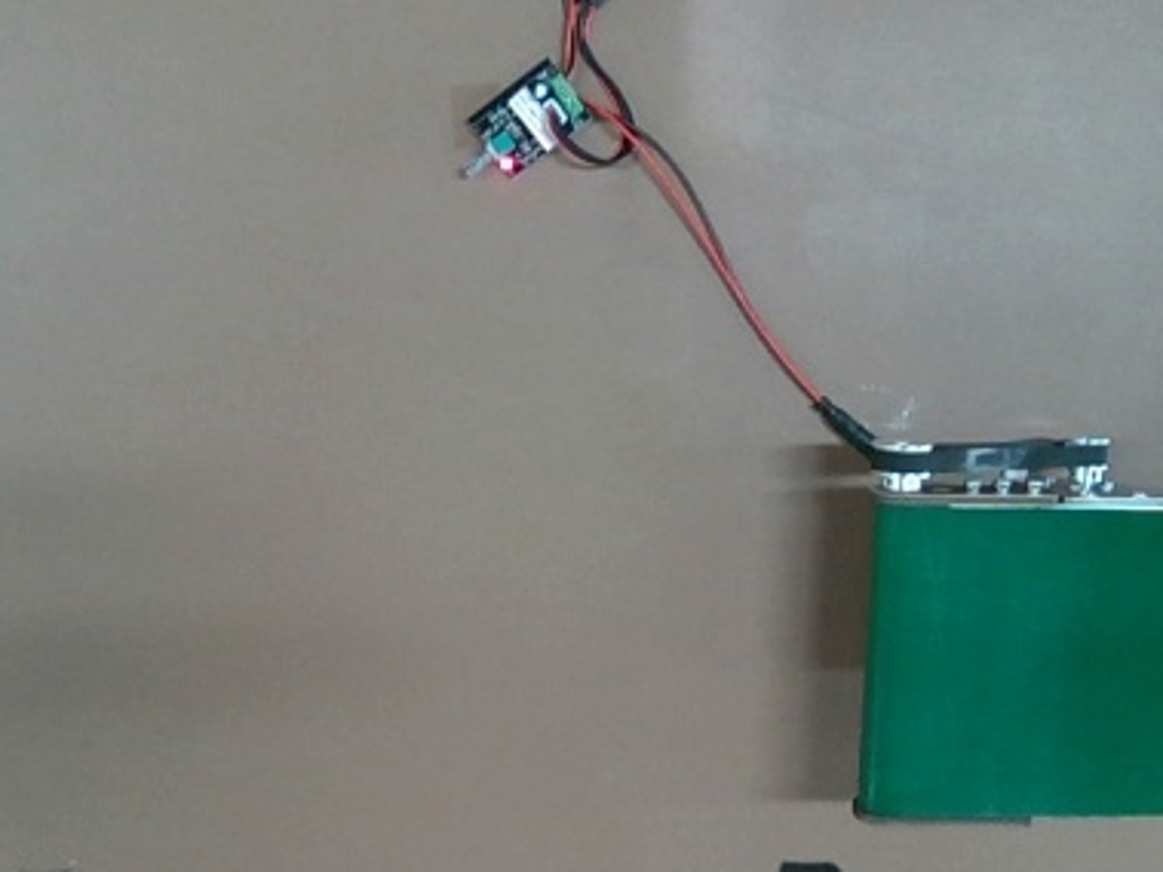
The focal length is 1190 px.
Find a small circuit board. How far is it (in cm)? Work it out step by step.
Position in the image: (538, 112)
Edge pixels: (463, 169), (571, 88)
Apparent size = √((571 - 463)² + (169 - 88)²) = 135 px
True size ≈ 6.4 cm
Depth = focal length · true size / apparent size = 1190 · 6.4 / 135 = 56.4 cm
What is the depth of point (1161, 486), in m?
0.61
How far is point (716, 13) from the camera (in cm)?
57.3
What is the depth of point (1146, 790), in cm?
55.4
